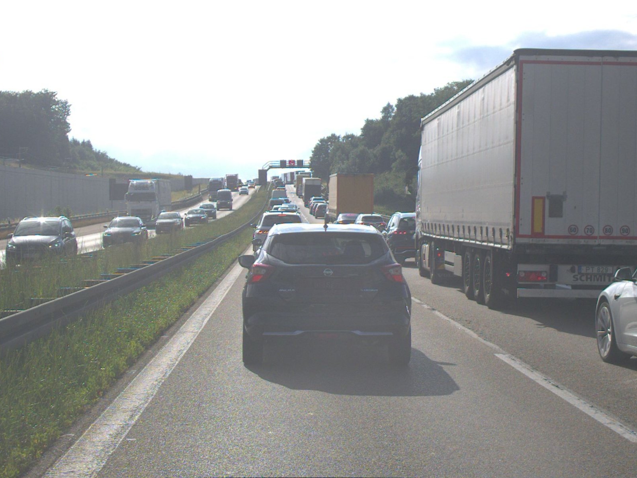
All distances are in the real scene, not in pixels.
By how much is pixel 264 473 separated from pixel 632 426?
321 cm

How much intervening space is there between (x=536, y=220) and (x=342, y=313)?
753cm

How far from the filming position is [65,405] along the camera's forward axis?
406 inches

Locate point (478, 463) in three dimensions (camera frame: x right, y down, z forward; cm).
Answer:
(101, 141, 862)

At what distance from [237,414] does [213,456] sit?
1.91 meters

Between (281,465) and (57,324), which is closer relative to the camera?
(281,465)

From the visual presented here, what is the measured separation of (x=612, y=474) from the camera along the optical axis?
812cm

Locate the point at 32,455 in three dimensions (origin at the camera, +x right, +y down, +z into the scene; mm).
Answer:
(-1743, 1313, 8283)

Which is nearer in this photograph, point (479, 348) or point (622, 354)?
point (622, 354)

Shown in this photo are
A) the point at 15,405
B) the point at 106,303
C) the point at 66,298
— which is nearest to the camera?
the point at 15,405

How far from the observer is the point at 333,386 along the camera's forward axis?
12399mm

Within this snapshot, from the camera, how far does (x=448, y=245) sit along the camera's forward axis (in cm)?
3098

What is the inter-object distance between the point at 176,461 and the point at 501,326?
11.3 meters

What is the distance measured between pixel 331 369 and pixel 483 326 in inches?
236

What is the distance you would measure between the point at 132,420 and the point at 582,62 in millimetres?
11846

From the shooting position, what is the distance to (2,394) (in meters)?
9.08

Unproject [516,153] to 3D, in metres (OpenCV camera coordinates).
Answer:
(3.06, -1.31, 21.13)

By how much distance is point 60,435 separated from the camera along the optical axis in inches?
363

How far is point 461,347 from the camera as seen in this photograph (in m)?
16.2

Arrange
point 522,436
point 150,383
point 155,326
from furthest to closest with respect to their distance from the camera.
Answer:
point 155,326, point 150,383, point 522,436

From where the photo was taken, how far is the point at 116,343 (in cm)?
1369

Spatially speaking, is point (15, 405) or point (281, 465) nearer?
point (281, 465)

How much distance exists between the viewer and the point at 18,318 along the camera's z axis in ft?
37.1
